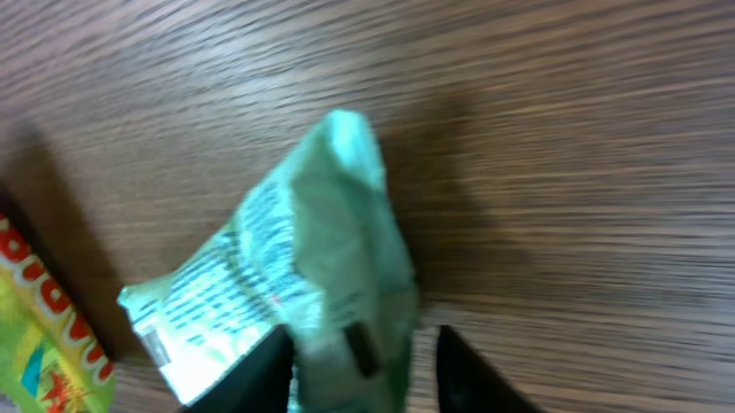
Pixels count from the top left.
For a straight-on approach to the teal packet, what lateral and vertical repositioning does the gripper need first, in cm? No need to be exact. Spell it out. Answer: Left: one centimetre, up: three centimetres
